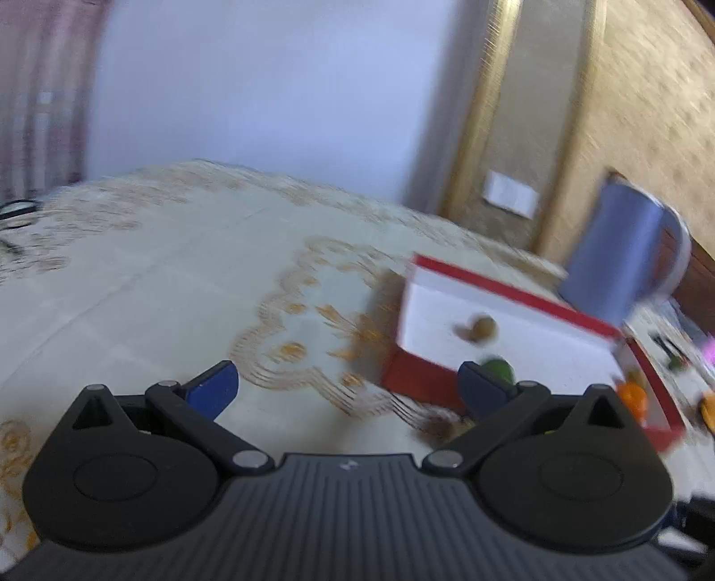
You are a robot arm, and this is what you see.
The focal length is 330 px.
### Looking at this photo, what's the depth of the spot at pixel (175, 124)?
~32.9 in

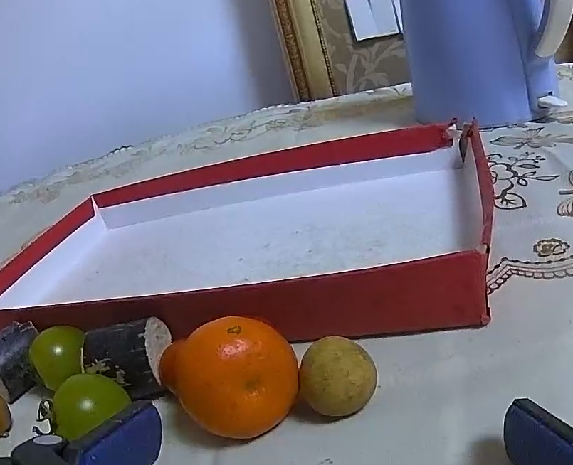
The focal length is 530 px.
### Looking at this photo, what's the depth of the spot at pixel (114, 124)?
~42.1 in

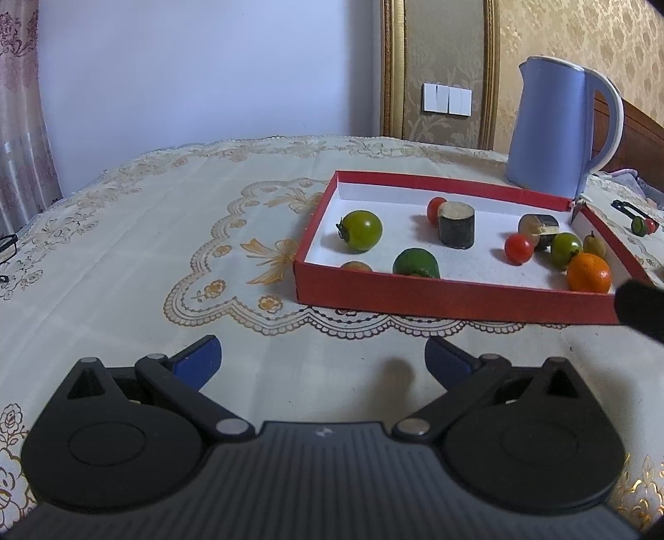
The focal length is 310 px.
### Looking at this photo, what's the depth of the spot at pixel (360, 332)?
~7.2 in

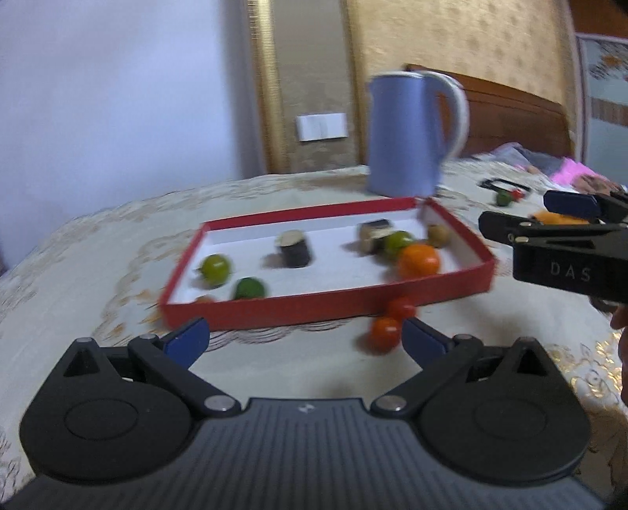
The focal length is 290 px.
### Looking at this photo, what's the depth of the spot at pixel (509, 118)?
~47.0 in

